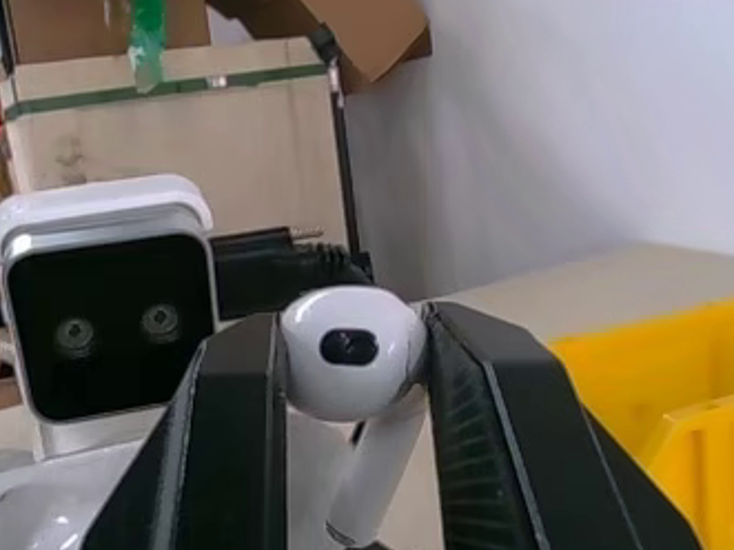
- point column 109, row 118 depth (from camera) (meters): 1.039
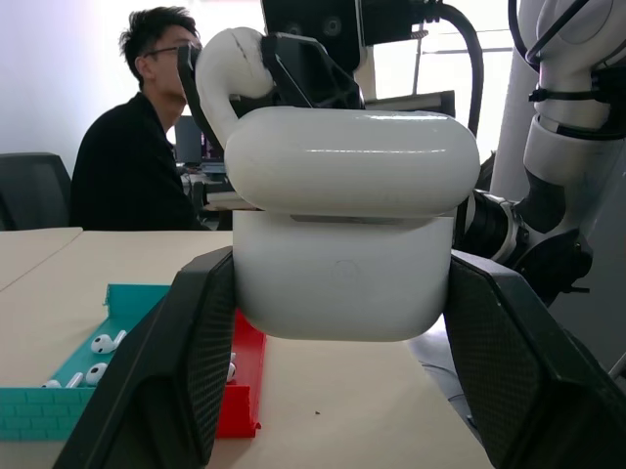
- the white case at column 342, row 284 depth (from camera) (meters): 0.083
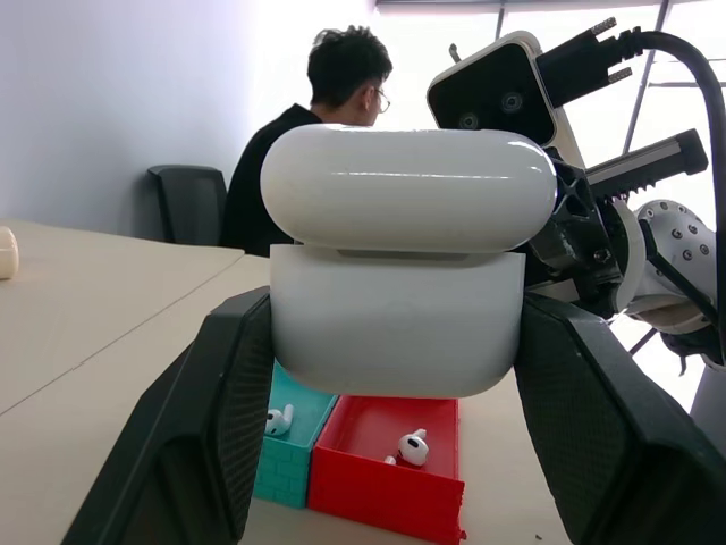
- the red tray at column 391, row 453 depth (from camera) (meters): 0.299
